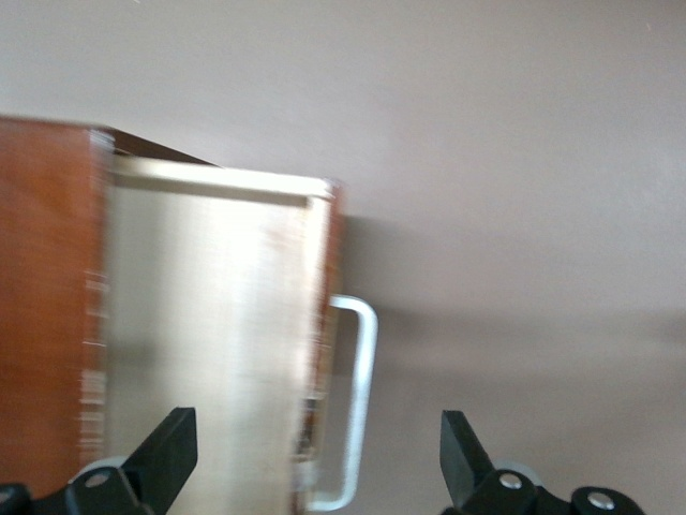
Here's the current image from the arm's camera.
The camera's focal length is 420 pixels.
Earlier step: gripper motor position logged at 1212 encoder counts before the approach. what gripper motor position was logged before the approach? 1212 encoder counts
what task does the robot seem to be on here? Probably opening or closing something by its handle
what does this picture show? A blurry wrist-camera view of a brown wooden box-like piece with a pale panel and a metal handle, with black gripper fingers at the bottom.
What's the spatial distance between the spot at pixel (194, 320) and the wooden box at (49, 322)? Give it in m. Estimated: 0.096 metres.
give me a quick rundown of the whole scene A reddish-brown wooden box or cabinet with a pale front panel sits on the left, with a silvery bar handle on its right side. Two black gripper fingers poke in from the bottom edge. The background is plain grey and the shot is a bit motion-blurred.
